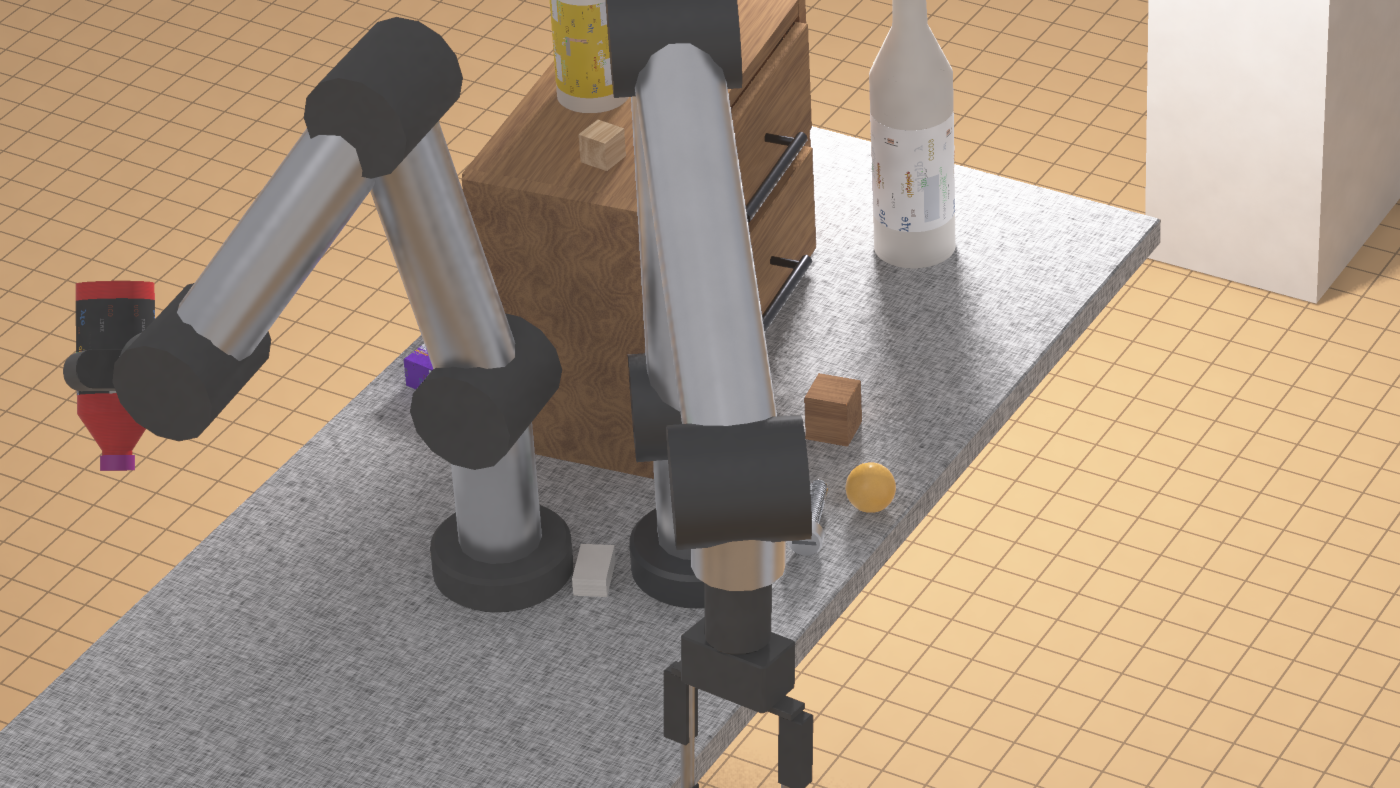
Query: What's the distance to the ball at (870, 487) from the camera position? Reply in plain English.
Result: From where the picture was taken, the ball at (870, 487) is about 3.68 meters away.
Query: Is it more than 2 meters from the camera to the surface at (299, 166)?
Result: Yes.
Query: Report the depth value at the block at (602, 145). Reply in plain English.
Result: Seen from the camera, the block at (602, 145) lies at a depth of 3.65 meters.
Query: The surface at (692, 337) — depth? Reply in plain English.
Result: The surface at (692, 337) appears at a camera distance of 3.09 meters.
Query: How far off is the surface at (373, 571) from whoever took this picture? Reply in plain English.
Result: The surface at (373, 571) appears at a camera distance of 3.68 meters.
